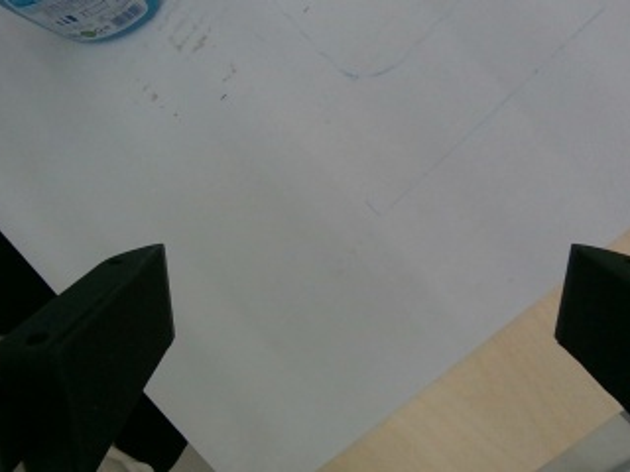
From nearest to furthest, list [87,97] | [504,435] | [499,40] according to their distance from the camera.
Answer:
[499,40], [504,435], [87,97]

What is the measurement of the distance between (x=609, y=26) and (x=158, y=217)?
0.394 metres

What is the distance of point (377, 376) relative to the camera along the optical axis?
36.7 centimetres

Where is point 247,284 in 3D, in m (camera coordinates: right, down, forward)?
(-0.059, 0.042, 0.377)

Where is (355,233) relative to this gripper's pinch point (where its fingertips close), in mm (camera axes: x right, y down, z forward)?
(23, -9, 247)

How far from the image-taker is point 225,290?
381mm

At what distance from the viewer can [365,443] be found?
0.374 meters

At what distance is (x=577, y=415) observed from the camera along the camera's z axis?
1.131ft

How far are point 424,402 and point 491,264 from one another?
13.0cm

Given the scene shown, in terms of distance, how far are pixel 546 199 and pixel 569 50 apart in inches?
4.53

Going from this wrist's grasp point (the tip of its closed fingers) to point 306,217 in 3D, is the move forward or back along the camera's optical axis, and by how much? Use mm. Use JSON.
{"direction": "forward", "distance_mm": 252}

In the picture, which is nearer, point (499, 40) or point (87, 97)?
point (499, 40)

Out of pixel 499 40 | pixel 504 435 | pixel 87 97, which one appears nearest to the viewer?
pixel 499 40

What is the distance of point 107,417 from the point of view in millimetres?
69

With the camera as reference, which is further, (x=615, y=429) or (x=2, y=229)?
(x=2, y=229)

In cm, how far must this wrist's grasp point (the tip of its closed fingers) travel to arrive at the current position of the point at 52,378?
7.2

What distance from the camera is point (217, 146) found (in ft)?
1.217

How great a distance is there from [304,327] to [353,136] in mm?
168

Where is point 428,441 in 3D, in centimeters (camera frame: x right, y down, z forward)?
(9.7, 17.7, 36.5)

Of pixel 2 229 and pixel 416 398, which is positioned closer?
pixel 416 398

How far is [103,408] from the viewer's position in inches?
2.67

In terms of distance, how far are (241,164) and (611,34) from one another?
0.306 meters

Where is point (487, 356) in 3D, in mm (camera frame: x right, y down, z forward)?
(143, 101, 352)

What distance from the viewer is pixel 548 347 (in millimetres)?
344

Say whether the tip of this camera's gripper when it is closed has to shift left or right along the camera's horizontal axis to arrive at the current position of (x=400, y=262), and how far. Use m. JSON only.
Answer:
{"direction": "right", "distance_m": 0.061}

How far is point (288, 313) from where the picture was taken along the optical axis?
0.374 m

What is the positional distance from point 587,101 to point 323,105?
0.671 feet
